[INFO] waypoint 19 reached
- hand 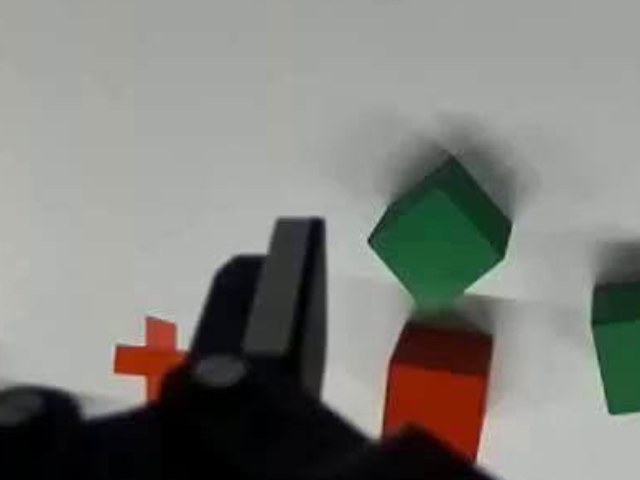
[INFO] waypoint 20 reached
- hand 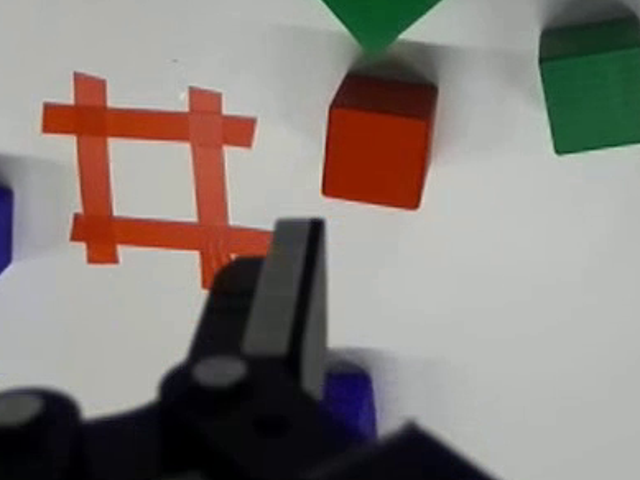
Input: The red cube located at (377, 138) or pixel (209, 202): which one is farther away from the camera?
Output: Pixel (209, 202)
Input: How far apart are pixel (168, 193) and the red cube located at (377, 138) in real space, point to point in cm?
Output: 14.8cm
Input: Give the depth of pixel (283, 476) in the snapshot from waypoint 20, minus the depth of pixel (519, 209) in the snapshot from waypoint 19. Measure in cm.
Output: -47.7cm
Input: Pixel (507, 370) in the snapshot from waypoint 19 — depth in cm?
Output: 60.9cm
